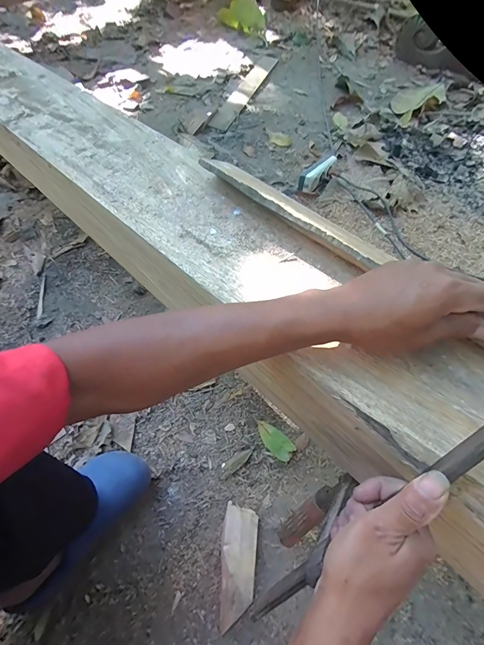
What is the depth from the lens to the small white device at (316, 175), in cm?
105.4
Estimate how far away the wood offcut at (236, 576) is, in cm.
52.1
